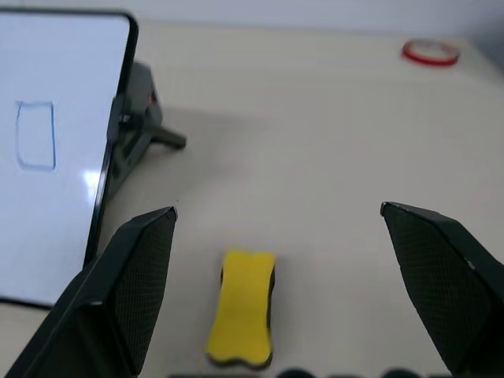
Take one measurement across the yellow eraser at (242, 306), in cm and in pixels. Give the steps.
Physical size ≈ 6.7 cm
Opposite edges: (238, 363), (246, 253)
Size in the image = sqrt((246 - 238)^2 + (363 - 253)^2) = 110 px
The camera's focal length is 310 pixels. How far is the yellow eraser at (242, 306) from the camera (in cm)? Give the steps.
Distance = focal length * physical size / size in the image = 310 * 6.7 / 110 = 18.9 cm
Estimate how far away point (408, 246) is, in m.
0.088
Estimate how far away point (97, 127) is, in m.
0.205
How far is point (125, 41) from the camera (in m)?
0.212
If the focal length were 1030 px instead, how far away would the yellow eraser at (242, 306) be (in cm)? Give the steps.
Distance = focal length * physical size / size in the image = 1030 * 6.7 / 110 = 62.7 cm
